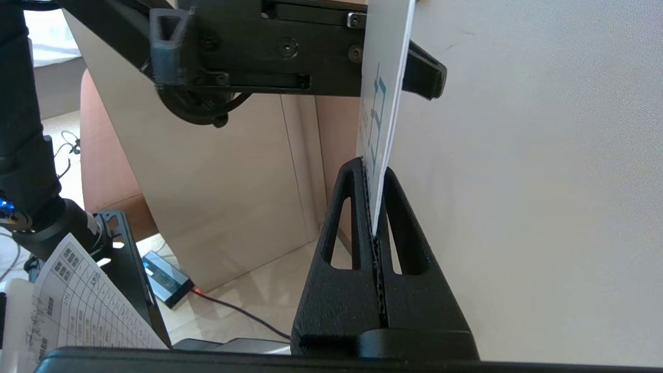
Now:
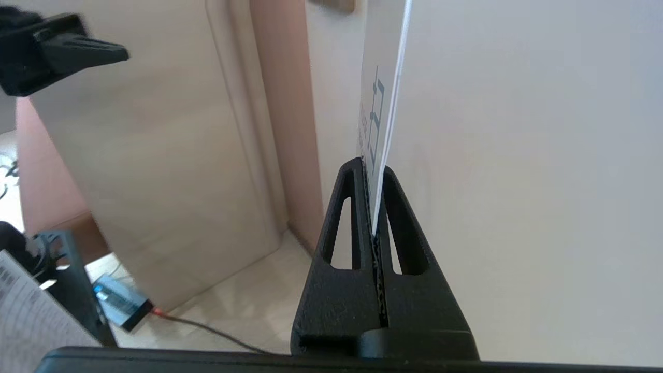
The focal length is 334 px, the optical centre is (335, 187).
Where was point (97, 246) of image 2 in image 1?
[146, 225]
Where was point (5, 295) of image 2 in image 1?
[71, 276]
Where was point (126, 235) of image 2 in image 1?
[173, 218]
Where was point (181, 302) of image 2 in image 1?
[220, 284]
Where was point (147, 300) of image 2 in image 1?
[188, 279]
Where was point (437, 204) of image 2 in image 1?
[498, 213]
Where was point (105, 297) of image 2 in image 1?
[152, 273]
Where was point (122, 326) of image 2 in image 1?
[165, 302]
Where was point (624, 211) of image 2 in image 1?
out of view
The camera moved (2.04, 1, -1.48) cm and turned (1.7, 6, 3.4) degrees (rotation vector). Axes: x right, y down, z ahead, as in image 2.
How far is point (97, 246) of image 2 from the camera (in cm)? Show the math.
Same point in image 1: (146, 225)
Lens distortion: small
Without the rotation = (146, 225) rotated by (-1.7, -6, -3.4) degrees = (99, 251)
Parallax in y = 251 − 246 = 5 px, too small to triangulate
Estimated depth ≈ 75.8 cm
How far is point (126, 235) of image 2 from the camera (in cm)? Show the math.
Same point in image 1: (173, 218)
Lens distortion: small
Without the rotation = (173, 218) rotated by (-1.7, -6, -3.4) degrees = (129, 241)
Parallax in y = 241 − 235 = 6 px, too small to triangulate
Estimated depth ≈ 77.8 cm
